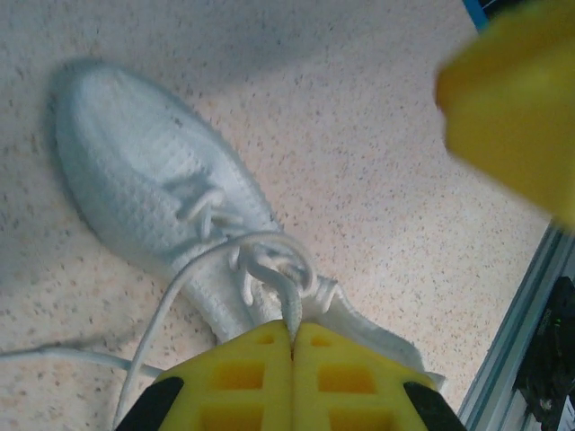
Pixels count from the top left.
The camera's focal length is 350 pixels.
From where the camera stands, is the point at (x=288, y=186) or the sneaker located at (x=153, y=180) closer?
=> The sneaker located at (x=153, y=180).
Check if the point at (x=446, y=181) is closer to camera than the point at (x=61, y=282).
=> No.
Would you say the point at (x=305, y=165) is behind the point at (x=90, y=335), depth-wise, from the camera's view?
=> Yes.
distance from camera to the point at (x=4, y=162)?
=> 0.175 metres.
